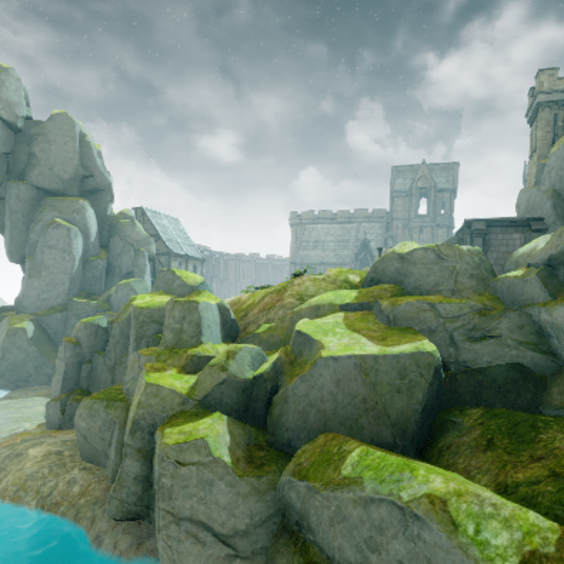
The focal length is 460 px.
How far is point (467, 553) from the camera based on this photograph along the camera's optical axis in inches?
259

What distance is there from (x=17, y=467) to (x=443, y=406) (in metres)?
16.6

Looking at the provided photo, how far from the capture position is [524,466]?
900cm

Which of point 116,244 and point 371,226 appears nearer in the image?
point 116,244

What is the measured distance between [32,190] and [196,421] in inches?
1569

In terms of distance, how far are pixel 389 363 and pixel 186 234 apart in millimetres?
58919

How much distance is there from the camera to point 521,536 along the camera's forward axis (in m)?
6.55

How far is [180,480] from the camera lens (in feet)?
36.0

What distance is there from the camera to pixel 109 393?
18.1 m

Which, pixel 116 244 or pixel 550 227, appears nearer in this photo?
pixel 550 227

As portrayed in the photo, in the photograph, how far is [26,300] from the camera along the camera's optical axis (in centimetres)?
4070

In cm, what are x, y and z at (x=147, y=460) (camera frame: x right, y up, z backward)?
(-398, -535, -1330)

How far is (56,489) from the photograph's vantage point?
53.6ft

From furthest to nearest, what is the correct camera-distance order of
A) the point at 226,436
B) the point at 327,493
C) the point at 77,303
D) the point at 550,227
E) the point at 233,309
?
the point at 77,303 > the point at 550,227 > the point at 233,309 > the point at 226,436 > the point at 327,493

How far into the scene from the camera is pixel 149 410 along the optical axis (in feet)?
44.5

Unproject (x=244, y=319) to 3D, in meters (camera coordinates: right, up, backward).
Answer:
(-1.61, -1.72, -20.11)

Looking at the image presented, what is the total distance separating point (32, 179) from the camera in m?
44.1

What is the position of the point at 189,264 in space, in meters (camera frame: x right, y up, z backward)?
(-12.69, 2.03, -64.10)

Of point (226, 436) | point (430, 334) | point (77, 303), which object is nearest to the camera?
point (226, 436)

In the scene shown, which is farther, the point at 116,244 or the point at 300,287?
the point at 116,244

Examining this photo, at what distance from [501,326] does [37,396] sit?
32197 millimetres

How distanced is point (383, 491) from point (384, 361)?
170 inches

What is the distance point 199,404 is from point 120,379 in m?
10.3
